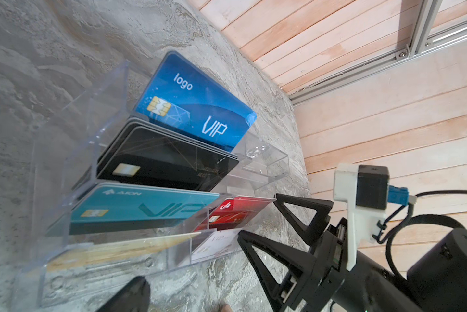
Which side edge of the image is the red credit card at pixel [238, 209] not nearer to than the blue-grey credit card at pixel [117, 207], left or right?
Left.
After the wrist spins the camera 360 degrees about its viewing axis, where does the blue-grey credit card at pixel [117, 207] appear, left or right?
Left.
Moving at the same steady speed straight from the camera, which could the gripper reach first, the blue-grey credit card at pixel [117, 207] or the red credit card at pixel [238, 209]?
The blue-grey credit card.
